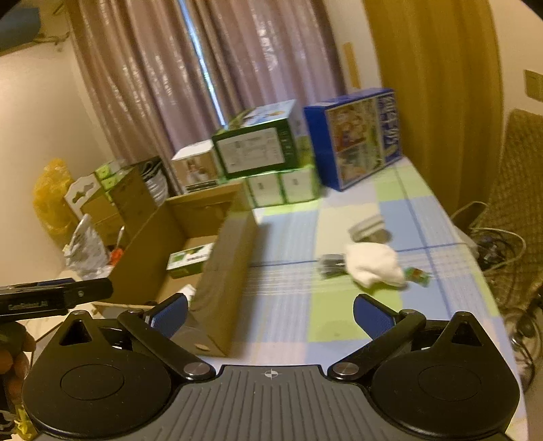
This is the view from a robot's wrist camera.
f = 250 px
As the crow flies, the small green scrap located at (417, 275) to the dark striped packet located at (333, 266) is 151 mm.
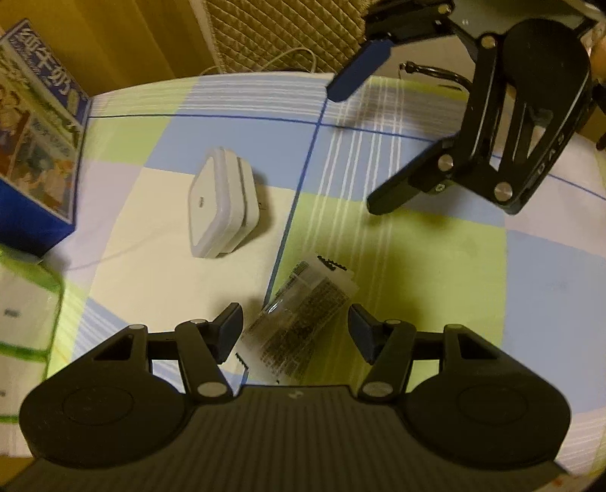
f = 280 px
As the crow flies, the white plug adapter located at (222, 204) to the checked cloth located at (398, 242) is 122 mm.
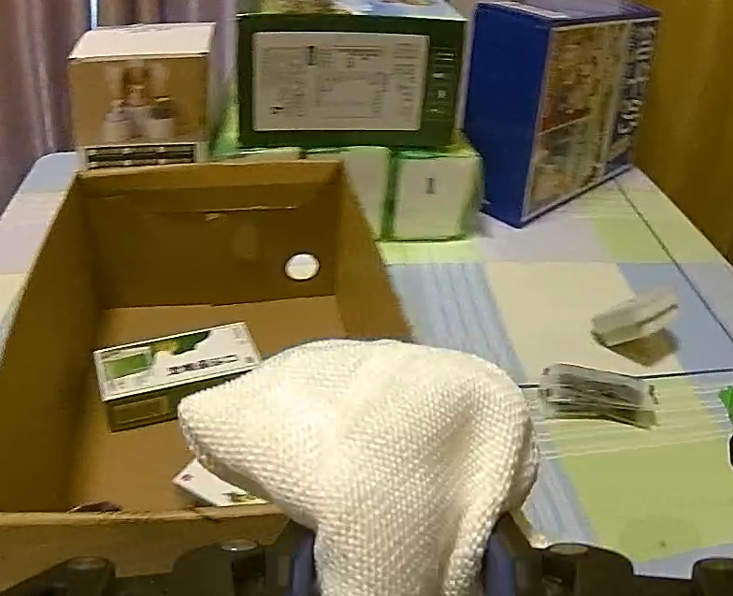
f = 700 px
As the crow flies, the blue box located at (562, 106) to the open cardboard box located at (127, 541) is 608 mm.
